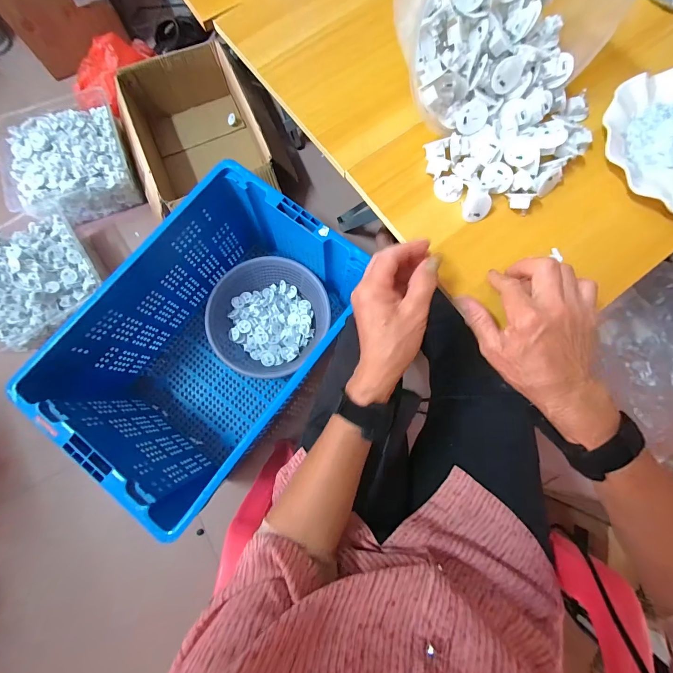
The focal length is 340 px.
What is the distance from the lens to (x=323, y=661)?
0.253m

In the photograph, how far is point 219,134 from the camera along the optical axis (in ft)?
3.296

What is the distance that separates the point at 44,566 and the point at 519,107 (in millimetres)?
1667

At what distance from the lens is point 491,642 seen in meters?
0.305

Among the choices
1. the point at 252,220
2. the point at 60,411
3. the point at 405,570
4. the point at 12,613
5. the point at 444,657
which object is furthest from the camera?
the point at 12,613

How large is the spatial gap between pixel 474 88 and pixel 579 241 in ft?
0.681

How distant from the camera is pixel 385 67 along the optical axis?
414 mm

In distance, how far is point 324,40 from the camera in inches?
16.30

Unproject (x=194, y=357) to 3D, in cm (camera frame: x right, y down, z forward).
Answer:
(-38.5, 5.3, 89.3)

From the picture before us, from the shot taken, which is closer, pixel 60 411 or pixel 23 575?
pixel 60 411

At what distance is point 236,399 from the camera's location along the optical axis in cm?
87.7

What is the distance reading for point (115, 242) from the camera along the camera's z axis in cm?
95.8

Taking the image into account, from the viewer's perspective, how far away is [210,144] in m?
0.997

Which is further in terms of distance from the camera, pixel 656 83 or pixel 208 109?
pixel 208 109

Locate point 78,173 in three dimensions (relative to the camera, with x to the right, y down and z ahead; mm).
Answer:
(-672, -424, 837)

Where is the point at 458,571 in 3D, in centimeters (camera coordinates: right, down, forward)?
(13.8, 26.7, 39.9)

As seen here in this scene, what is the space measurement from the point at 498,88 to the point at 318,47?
0.751 ft

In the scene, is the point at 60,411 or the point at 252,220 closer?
the point at 60,411

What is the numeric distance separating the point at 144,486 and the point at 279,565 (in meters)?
0.386

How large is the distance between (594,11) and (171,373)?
1.013 meters

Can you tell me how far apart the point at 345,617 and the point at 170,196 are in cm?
104.5

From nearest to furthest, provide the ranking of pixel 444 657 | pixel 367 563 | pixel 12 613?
pixel 444 657 < pixel 367 563 < pixel 12 613

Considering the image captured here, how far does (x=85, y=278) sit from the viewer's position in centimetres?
80.4
